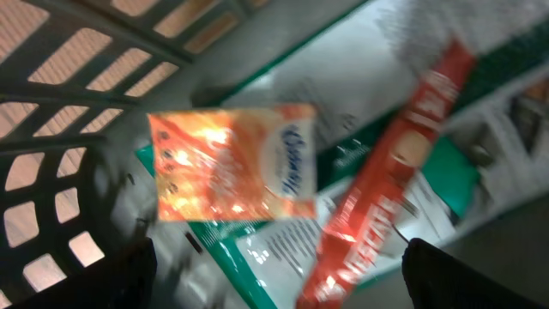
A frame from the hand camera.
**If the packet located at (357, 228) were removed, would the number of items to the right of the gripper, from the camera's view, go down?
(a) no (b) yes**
b

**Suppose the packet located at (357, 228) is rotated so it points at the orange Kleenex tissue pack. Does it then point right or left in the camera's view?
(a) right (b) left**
b

